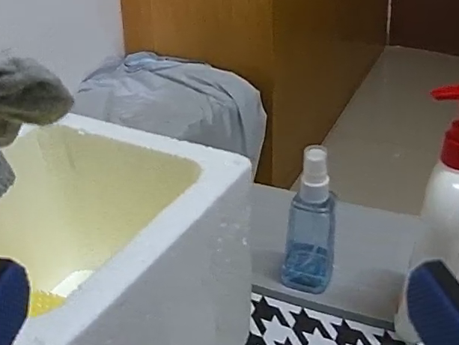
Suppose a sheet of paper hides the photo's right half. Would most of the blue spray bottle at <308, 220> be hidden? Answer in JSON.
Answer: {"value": "yes"}
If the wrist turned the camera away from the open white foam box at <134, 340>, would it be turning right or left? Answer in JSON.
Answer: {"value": "right"}
